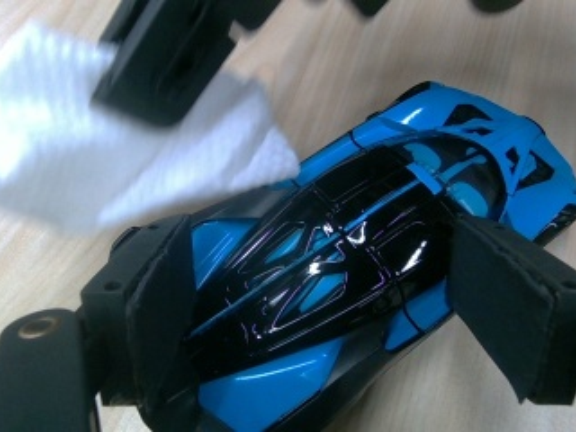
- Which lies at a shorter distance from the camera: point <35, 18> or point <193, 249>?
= point <193, 249>
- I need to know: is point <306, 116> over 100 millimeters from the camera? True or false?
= True.
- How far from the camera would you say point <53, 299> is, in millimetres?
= 127
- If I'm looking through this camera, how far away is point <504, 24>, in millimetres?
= 188
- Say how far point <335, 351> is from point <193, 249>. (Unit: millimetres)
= 40
